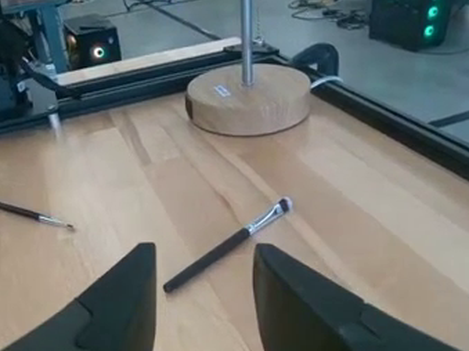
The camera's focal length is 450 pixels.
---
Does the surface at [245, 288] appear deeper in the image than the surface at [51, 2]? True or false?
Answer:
false
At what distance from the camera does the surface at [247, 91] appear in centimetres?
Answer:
51.2
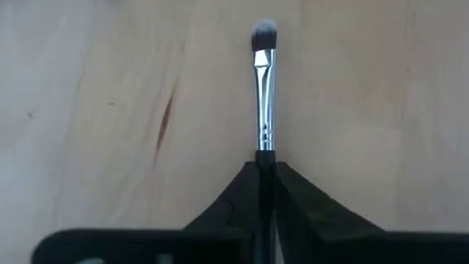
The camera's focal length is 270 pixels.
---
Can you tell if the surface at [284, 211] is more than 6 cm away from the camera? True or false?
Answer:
true
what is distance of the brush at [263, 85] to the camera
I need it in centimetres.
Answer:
10.1
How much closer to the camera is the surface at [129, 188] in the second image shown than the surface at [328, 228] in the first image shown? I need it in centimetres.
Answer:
25.4
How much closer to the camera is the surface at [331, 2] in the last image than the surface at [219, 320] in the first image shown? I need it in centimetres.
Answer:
17.5
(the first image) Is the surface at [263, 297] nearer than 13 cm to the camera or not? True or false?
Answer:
true
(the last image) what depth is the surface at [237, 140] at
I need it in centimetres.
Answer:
10.1
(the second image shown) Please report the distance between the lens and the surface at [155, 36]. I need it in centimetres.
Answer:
10.7
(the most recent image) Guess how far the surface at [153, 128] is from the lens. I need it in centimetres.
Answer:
10.3
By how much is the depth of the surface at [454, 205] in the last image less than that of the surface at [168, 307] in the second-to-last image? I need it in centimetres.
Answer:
19.3
